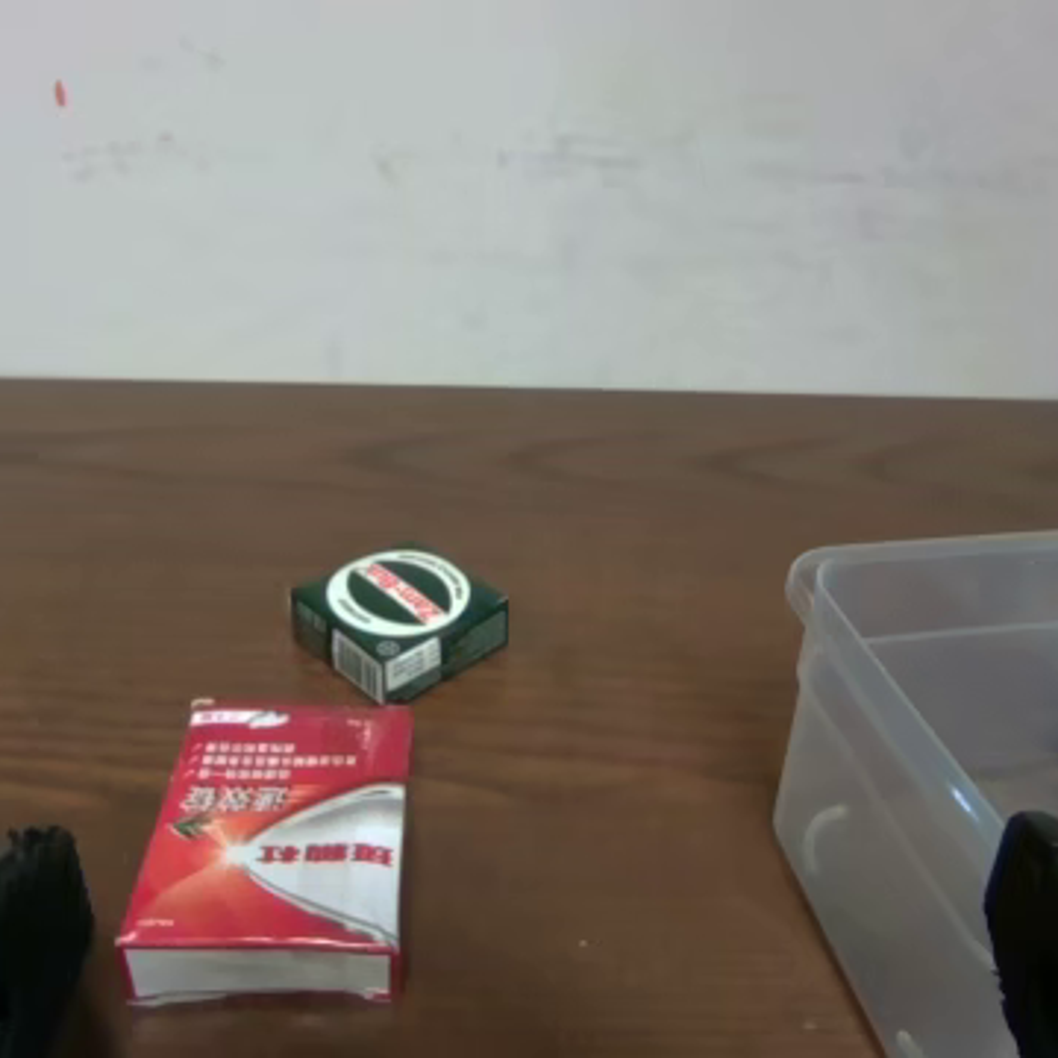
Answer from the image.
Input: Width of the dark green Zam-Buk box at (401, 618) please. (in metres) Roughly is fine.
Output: 0.07
